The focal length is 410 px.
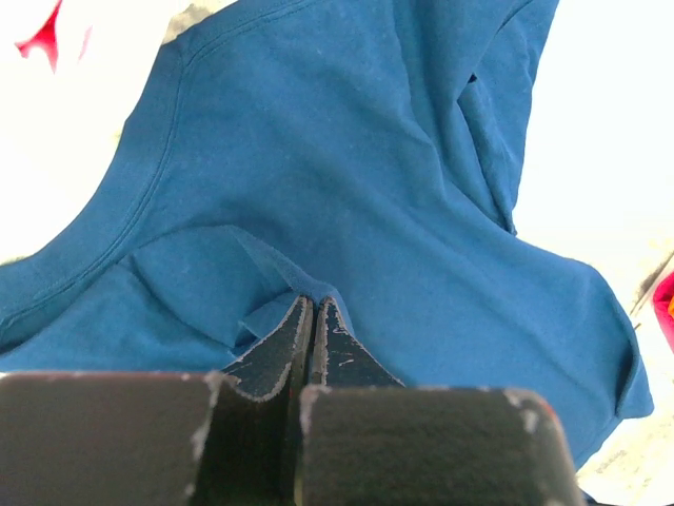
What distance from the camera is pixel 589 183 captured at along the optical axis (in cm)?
35.2

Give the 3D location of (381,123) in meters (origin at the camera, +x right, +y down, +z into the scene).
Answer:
(0.029, -0.082, 0.258)

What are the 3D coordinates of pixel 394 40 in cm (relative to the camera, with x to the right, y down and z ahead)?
(3.5, -12.9, 24.5)

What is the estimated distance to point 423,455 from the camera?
30 millimetres

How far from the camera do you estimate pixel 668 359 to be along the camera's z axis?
0.476 meters

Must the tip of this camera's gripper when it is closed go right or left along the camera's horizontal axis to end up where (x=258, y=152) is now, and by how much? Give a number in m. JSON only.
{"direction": "left", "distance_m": 0.040}

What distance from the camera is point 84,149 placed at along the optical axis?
21.2 centimetres

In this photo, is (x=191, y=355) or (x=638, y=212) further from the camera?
(x=638, y=212)

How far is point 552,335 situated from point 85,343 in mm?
399

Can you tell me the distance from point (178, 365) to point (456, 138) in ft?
0.769

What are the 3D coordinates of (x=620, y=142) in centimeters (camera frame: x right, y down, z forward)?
(24.4, -9.7, 34.9)

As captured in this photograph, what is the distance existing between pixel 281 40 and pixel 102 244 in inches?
5.95

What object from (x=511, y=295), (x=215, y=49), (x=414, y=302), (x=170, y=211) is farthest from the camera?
(x=511, y=295)

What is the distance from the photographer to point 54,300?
9.12 inches

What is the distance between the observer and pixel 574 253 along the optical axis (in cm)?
37.8

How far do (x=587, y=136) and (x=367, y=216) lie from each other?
0.203 m

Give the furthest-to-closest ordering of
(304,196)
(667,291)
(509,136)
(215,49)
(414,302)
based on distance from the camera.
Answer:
1. (667,291)
2. (414,302)
3. (509,136)
4. (304,196)
5. (215,49)

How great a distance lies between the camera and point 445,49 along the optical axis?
24.9 cm

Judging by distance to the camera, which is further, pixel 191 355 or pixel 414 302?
pixel 414 302

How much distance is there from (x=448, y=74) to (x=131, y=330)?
0.817 ft

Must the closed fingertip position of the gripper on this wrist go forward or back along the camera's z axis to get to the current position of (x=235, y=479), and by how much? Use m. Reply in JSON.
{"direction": "back", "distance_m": 0.104}

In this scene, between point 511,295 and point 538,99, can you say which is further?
point 511,295

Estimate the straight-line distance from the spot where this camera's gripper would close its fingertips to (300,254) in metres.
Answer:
0.130

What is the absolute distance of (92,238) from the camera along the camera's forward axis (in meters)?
0.228

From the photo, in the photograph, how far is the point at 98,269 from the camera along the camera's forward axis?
0.770 ft

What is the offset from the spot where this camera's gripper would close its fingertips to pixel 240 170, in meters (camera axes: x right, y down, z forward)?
(-0.050, -0.068, 0.094)
